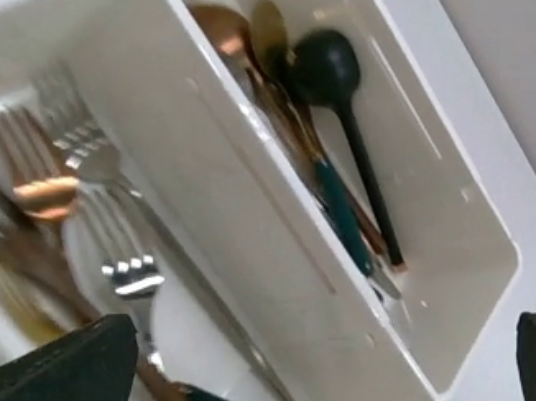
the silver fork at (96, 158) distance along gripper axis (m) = 0.156
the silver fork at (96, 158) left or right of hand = left
